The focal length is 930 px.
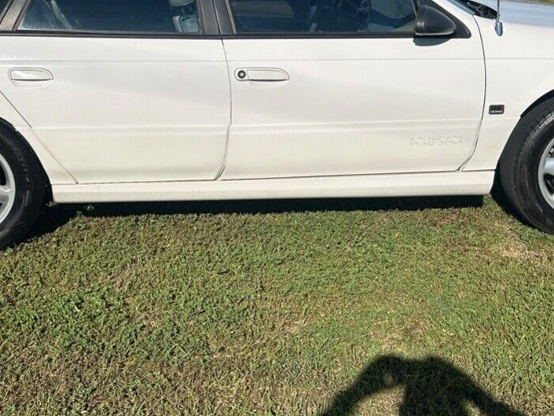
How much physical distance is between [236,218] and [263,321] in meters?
1.22

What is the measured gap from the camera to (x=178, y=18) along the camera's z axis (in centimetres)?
447

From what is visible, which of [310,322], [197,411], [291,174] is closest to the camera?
[197,411]

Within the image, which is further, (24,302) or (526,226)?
(526,226)

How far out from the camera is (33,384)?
338 centimetres

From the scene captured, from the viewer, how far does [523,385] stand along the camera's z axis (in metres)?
3.47

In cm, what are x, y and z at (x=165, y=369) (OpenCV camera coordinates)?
(-43, 61, 351)

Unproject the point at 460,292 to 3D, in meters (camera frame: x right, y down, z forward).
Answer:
(0.81, 0.37, 4.21)

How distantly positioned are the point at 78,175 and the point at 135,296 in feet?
2.51

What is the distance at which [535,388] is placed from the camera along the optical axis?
346 cm

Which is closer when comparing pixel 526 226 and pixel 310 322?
pixel 310 322

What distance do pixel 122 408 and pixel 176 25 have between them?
1994 millimetres

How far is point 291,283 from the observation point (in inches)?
167

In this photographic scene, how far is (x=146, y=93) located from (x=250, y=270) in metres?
0.97

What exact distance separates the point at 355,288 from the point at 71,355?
1335mm

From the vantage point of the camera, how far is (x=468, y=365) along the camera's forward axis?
360 centimetres

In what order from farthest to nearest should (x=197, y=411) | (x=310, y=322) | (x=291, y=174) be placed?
(x=291, y=174) → (x=310, y=322) → (x=197, y=411)

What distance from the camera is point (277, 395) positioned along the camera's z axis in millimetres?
3361

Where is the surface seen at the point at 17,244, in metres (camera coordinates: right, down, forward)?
(-1.30, 0.19, 4.57)

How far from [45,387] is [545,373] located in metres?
1.85

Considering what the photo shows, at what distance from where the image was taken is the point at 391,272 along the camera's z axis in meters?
4.41

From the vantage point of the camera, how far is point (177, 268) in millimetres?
4369

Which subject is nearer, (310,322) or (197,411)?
(197,411)
